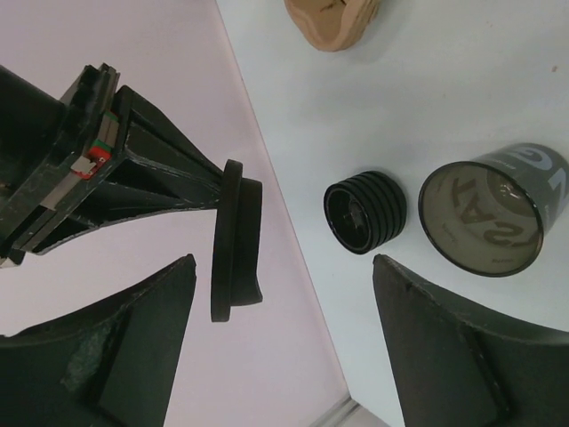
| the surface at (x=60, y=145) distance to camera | 0.146 m. |
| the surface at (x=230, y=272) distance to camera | 0.167 m. |
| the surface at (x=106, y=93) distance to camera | 0.171 m. |
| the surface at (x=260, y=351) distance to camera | 0.678 m. |
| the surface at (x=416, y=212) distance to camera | 0.405 m. |
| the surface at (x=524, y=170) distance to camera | 0.225 m. |
